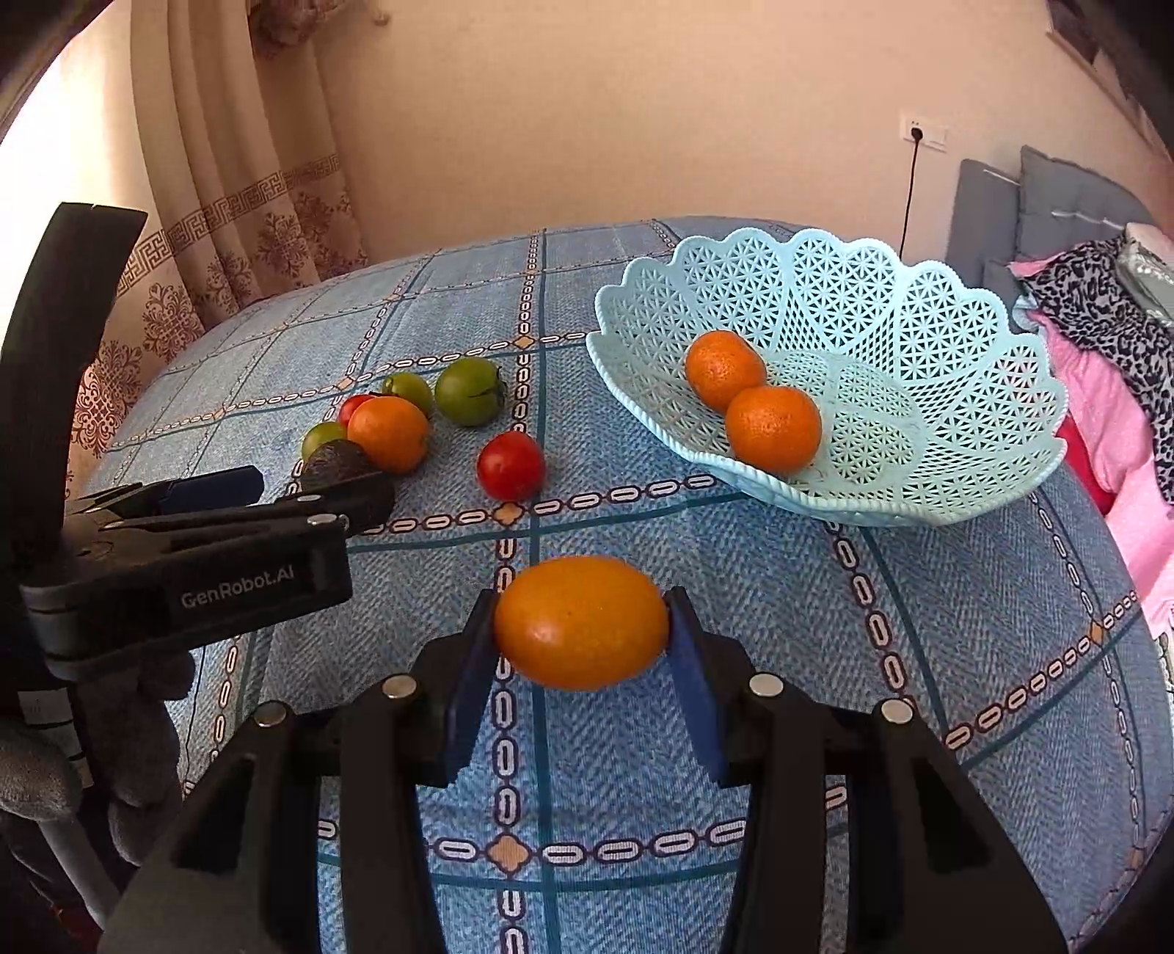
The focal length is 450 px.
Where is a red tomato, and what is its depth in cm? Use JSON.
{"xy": [511, 465], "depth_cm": 17.5}
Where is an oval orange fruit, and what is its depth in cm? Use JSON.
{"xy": [577, 624], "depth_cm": 10.0}
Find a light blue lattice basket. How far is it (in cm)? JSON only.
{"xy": [943, 409], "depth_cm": 16.9}
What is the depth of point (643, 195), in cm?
93.5
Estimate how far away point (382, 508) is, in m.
0.151
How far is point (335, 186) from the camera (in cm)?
79.4
